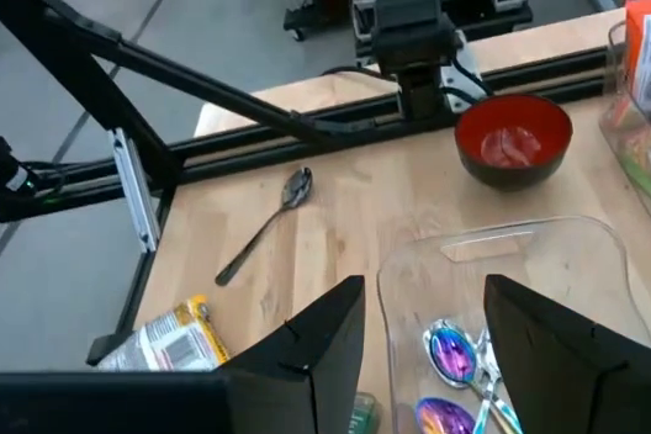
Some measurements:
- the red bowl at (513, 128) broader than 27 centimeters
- No
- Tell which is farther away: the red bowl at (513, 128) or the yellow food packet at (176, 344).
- I think the red bowl.
